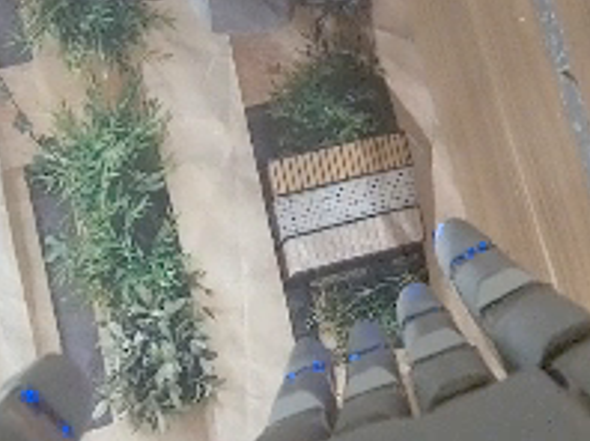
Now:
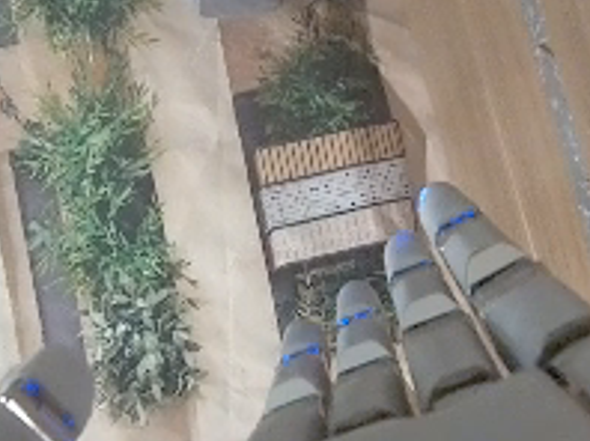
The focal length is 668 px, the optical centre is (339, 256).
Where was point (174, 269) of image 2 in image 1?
[189, 279]
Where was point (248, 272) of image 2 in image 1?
[263, 281]
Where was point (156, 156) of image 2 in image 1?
[171, 169]
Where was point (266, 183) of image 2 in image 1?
[279, 193]
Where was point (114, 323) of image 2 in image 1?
[132, 333]
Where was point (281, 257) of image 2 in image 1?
[295, 265]
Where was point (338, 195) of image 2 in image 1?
[349, 204]
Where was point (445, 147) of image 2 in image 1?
[451, 156]
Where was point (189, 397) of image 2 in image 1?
[207, 404]
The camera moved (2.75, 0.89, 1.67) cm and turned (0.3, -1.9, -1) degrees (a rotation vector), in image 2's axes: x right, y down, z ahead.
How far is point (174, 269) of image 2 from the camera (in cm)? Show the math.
Same point in image 1: (189, 279)
Lens distortion: small
Corrected for the turn = (189, 279) rotated by (-0.3, 1.9, 1) degrees = (212, 280)
Parallax in x = 212 − 174 = 38 px
Pixels from centre = 212 − 339 = -127 px
Depth = (focal length × move right − pixels from centre × move ahead) / parallax = (668 × 2.75 − (-127) × 1.67) / 38 = (1837 − (-212.09)) / 38 = 2049.09 / 38 = 53.9 cm
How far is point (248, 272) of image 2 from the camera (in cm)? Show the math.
Same point in image 1: (263, 281)
Lens distortion: small
Corrected for the turn = (263, 281) rotated by (-0.3, 1.9, 1) degrees = (285, 283)
Parallax in x = 285 − 248 = 37 px
Pixels from centre = 285 − 339 = -54 px
Depth = (focal length × move right − pixels from centre × move ahead) / parallax = (668 × 2.75 − (-54) × 1.67) / 37 = (1837 − (-90.18)) / 37 = 1927.18 / 37 = 52.1 cm
